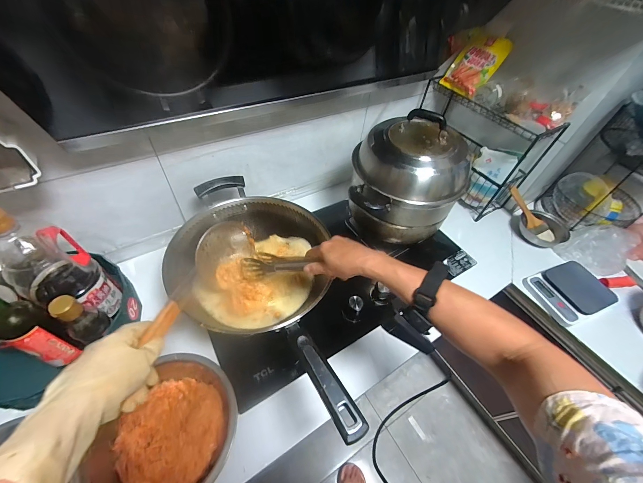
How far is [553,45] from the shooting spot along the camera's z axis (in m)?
0.64

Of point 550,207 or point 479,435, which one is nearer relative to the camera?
point 550,207

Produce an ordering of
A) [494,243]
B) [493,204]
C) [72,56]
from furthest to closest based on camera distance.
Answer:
[493,204]
[494,243]
[72,56]

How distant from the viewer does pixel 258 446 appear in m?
0.51

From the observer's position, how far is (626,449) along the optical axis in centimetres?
19.2

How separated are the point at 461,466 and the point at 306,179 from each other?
4.206 ft

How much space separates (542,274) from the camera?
0.76 meters

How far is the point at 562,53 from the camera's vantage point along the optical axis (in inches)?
25.18

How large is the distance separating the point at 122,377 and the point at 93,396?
0.03 m

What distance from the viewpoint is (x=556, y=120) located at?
712 mm

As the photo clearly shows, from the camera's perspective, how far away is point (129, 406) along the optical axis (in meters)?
0.31

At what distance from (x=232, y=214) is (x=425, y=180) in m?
0.48

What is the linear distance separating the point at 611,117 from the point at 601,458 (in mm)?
917

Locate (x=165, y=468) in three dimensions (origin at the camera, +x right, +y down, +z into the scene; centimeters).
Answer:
(-25.1, 36.6, 44.5)

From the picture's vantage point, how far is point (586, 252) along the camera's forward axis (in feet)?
2.60

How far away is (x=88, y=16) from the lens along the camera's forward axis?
1.784 feet

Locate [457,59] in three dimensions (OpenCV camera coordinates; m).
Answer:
(0.415, -0.555, 0.842)

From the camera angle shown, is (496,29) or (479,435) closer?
(496,29)

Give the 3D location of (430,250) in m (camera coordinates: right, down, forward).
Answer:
(0.451, 0.038, 1.144)

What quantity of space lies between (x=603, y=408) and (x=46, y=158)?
846 millimetres

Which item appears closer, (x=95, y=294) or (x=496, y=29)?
(x=95, y=294)

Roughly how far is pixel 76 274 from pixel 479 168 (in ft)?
3.40

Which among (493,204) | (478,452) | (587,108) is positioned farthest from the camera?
(478,452)
